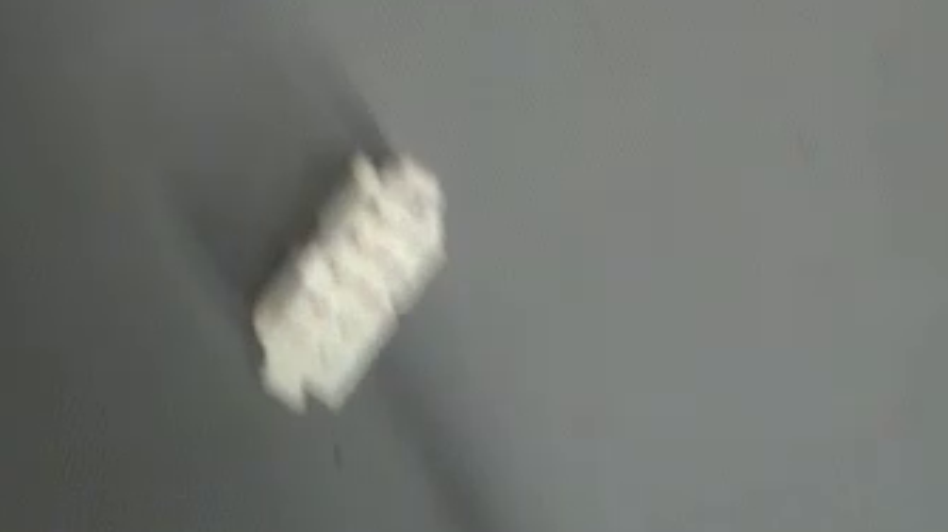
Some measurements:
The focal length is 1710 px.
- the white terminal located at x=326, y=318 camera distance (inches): 8.0
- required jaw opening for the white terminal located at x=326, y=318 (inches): 0.6
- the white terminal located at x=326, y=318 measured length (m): 0.034
